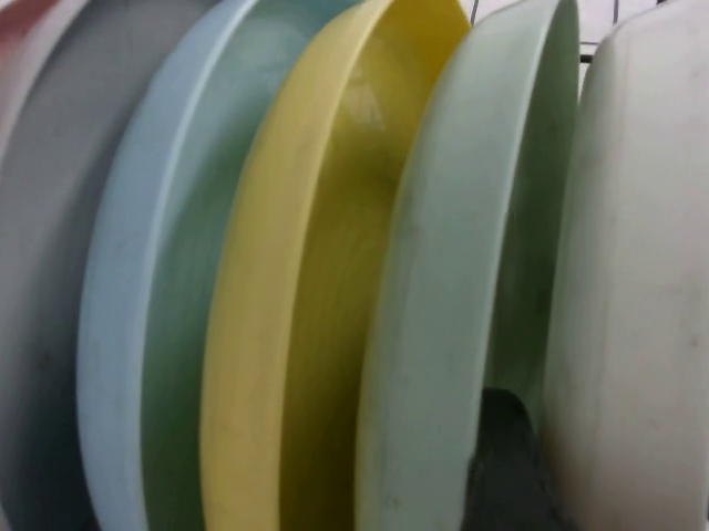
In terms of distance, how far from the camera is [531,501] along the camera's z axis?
0.078 meters

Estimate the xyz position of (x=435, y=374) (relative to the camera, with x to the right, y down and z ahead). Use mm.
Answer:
(10, 14, 89)

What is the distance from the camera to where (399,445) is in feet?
0.297

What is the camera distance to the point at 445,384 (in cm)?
8.8

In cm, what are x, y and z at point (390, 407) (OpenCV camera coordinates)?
(0.5, 1.8, 9.1)

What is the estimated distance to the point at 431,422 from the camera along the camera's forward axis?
88 mm

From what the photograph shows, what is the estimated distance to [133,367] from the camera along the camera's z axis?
0.098m

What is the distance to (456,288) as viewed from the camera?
0.090 m

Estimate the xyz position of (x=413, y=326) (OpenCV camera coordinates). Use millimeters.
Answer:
(8, 7, 91)

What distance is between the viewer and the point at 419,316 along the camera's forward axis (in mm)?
91

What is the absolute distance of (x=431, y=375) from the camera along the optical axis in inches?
3.50

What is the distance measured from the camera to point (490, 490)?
0.267ft
